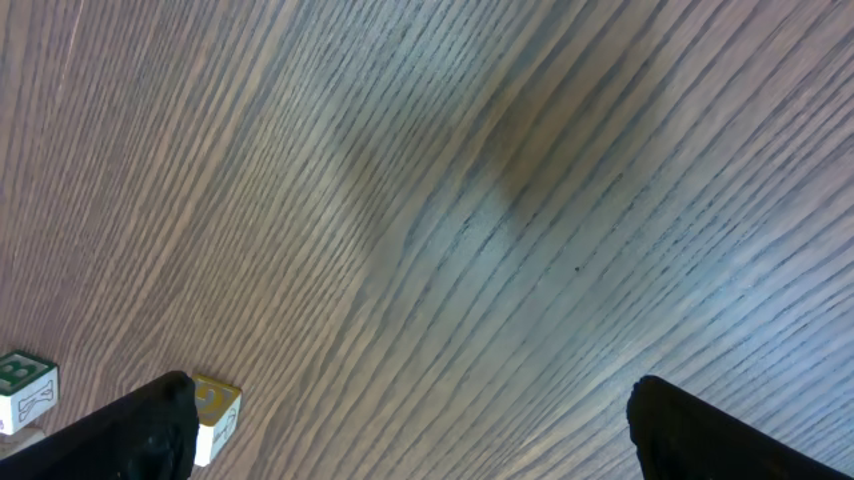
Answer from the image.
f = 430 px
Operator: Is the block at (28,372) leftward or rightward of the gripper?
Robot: Left
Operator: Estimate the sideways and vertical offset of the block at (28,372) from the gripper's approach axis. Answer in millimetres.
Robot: Left: 238 millimetres, down: 109 millimetres
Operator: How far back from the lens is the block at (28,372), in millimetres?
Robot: 258 millimetres
